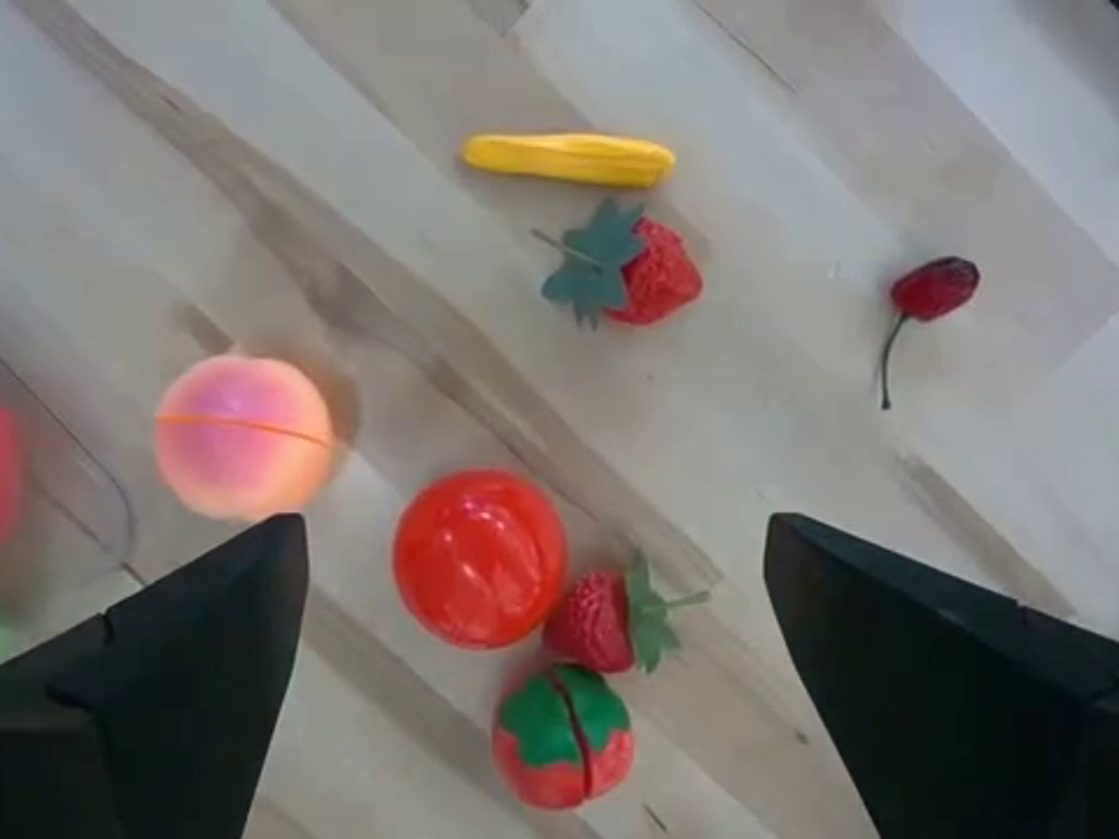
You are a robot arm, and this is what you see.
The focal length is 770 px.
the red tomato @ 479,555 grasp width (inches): 2.1
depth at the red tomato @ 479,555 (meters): 0.225
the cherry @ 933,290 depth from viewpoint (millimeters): 235
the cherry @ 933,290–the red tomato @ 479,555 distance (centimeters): 16.3
